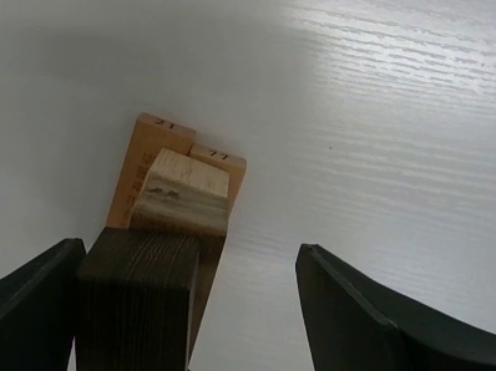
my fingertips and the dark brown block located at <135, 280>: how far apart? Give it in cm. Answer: 3 cm
